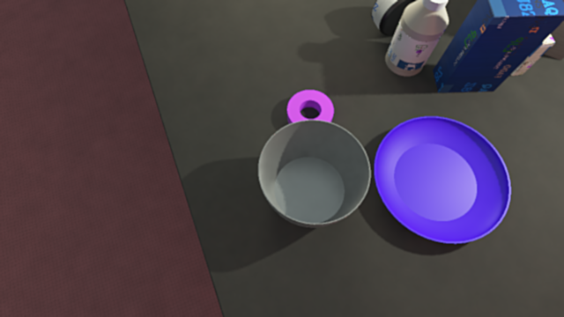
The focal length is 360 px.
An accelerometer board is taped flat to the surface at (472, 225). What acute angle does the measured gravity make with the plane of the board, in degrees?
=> Approx. 61°.
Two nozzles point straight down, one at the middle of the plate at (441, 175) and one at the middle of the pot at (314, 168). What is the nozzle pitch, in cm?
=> Approx. 17.3cm.
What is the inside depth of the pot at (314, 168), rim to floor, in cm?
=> Approx. 7.6cm.
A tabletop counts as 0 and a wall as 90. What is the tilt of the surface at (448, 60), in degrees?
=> Approx. 90°.
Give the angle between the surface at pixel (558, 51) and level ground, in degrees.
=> Approx. 90°.
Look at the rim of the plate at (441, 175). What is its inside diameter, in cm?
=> Approx. 17.3cm.
